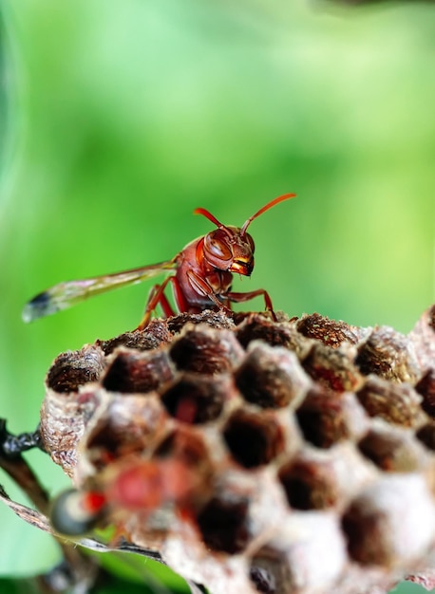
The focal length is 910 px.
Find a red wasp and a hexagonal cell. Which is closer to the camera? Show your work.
Red wasp: at (186, 279), depth ≈ 7.3 cm
Hexagonal cell: at (241, 510), depth ≈ 5.3 cm
Comparison: 5.3 < 7.3
Answer: hexagonal cell
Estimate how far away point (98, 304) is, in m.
0.09
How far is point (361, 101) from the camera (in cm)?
9.8
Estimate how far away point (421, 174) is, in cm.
9.5
